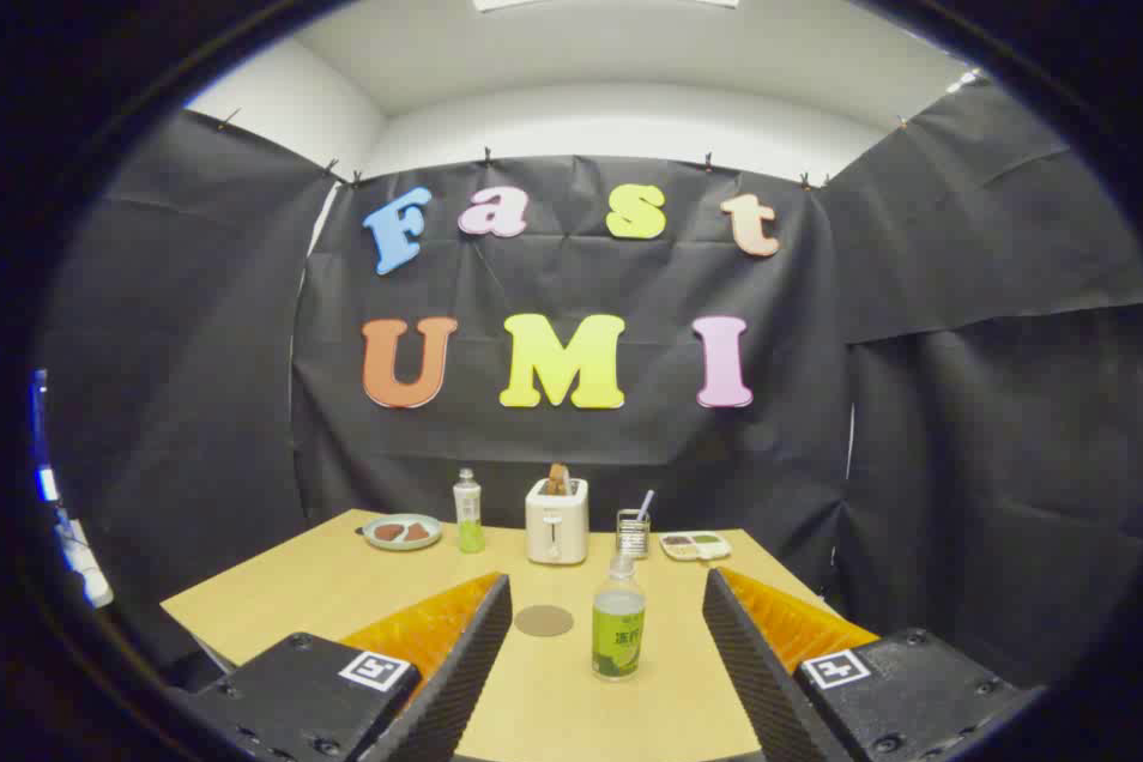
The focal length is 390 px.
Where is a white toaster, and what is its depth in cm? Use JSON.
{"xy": [555, 521], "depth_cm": 72.7}
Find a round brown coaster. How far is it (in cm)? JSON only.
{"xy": [544, 620], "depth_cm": 51.9}
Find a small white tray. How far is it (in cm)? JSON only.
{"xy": [695, 545], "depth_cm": 81.1}
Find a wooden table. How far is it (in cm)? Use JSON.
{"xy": [338, 580], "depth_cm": 51.2}
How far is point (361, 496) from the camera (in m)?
0.96
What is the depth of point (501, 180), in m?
1.03
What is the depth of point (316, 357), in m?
0.95
